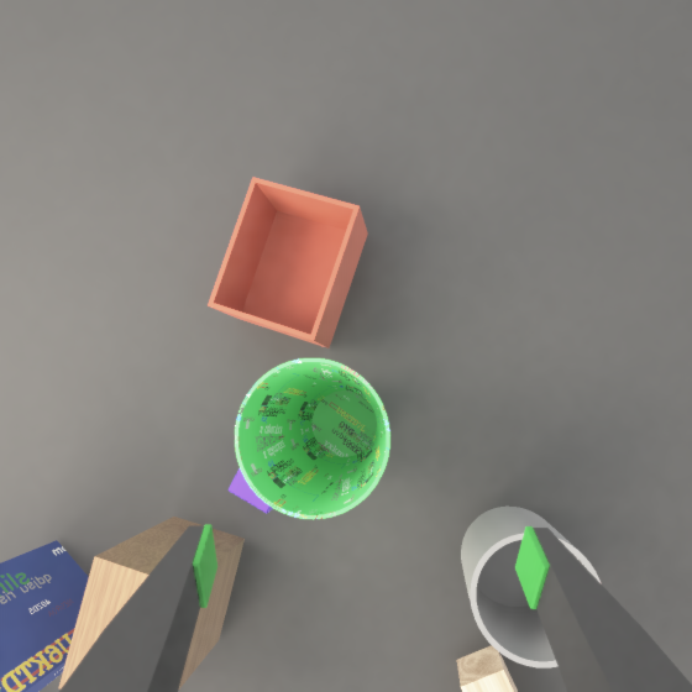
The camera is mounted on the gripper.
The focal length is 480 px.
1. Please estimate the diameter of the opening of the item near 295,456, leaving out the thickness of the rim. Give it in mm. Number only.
75
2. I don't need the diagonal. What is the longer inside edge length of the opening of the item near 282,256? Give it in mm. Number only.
86
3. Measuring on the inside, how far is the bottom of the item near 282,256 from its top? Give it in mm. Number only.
51
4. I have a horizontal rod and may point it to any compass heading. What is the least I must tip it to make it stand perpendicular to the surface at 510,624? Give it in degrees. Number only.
1
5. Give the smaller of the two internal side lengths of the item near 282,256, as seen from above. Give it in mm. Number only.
71
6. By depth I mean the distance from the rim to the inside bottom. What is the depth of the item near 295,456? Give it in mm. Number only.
111
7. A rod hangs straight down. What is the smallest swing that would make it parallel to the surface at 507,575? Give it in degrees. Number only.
90
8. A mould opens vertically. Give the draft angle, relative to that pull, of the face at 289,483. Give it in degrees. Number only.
6
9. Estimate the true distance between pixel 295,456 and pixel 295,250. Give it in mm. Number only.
158
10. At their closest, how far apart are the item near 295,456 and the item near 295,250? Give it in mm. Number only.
24
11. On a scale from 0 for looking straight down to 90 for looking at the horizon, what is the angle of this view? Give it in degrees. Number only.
10
